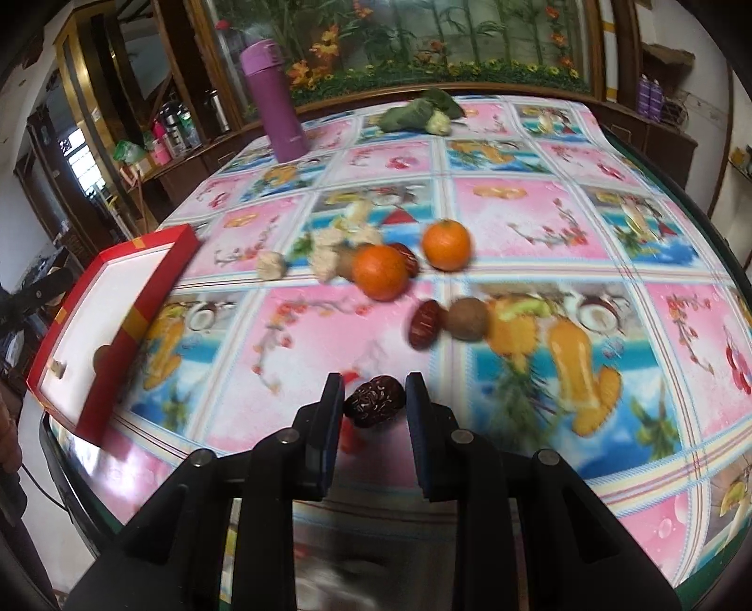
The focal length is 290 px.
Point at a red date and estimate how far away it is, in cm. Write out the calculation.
Position in the image: (423, 323)
Edge pixels: (413, 348), (436, 301)
Apparent size = √((436 - 413)² + (348 - 301)²) = 52 px
Physical size ≈ 2.8 cm
Depth = focal length × physical size / apparent size = 290 × 2.8 / 52 = 15.6 cm
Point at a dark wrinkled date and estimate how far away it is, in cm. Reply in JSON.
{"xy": [375, 401], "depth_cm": 11.6}
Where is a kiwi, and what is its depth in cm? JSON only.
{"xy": [467, 317], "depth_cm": 14.0}
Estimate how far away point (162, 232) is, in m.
0.290
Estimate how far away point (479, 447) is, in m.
0.068
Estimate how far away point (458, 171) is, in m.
0.285
